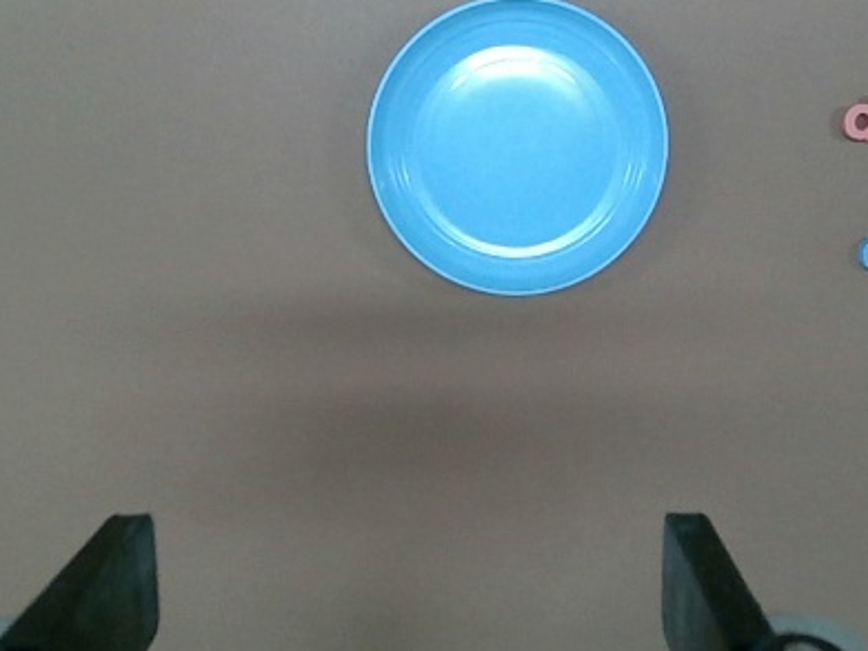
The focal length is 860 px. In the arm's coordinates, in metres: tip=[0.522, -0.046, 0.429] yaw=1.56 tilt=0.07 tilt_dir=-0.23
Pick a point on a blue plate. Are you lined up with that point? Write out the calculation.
Blue plate: pixel (516, 143)
Spot straight below the gripper: (460, 203)
Offset right in the image: about 0.038 m
Offset up in the image: about 0.039 m
Image right, in the arm's axes = (cos(yaw), sin(yaw)) = (cos(1.56), sin(1.56)) = (0.011, 1.000)
Image up, in the arm's axes = (-sin(yaw), cos(yaw)) = (-1.000, 0.011)
Move = offset right * image right + offset up * image up = 0.038 * (0.011, 1.000) + 0.039 * (-1.000, 0.011) = (-0.039, 0.038) m
Target = tip + move = (0.522, -0.046) + (-0.039, 0.038) = (0.483, -0.008) m
Distance to move = sqrt((-0.039)^2 + 0.038^2) = 0.054 m
Lined up (within 0.02 m)? 0.054 >= 0.02, so no
